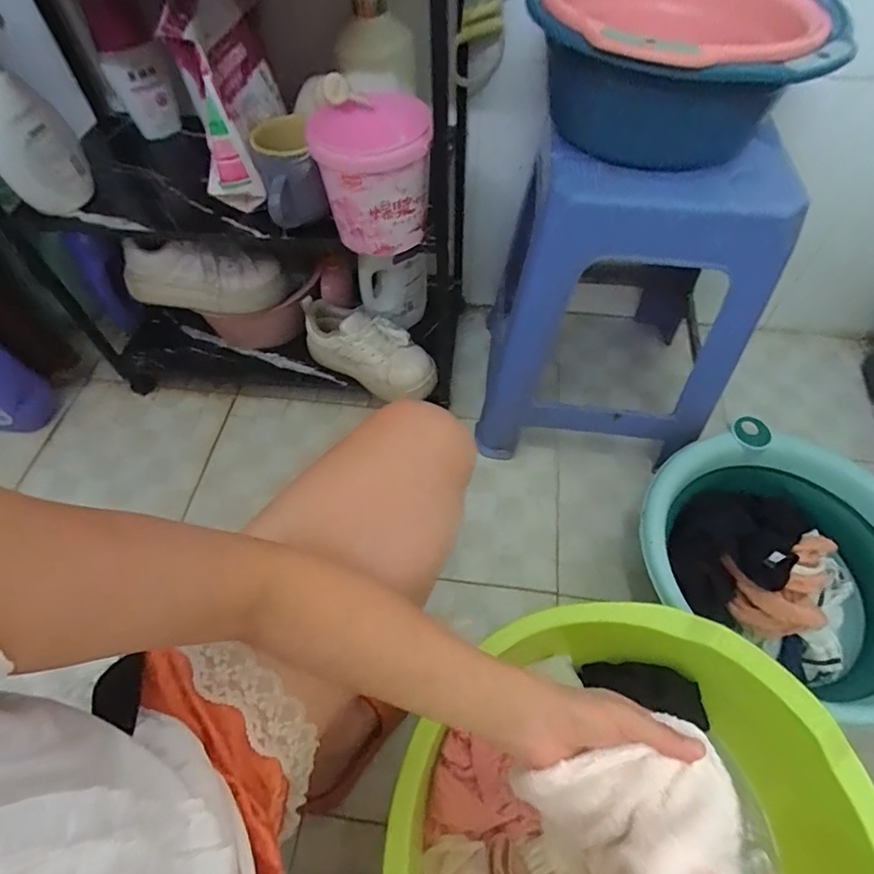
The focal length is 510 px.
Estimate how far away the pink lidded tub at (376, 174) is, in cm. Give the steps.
Edge pixels: (369, 93), (368, 255)
True span across the view ≈ 19.0 cm
Span in pixels = √((369 - 368)² + (255 - 93)²) = 162 px
Distance = focal length · true span / span in pixels = 510 · 19.0 / 162 = 59.8 cm
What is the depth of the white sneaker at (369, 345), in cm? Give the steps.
Edge pixels: (301, 304), (437, 383)
True span across the view ≈ 26.3 cm
Span in pixels = √((437 - 301)² + (383 - 304)²) = 157 px
Distance = focal length · true span / span in pixels = 510 · 26.3 / 157 = 85.4 cm
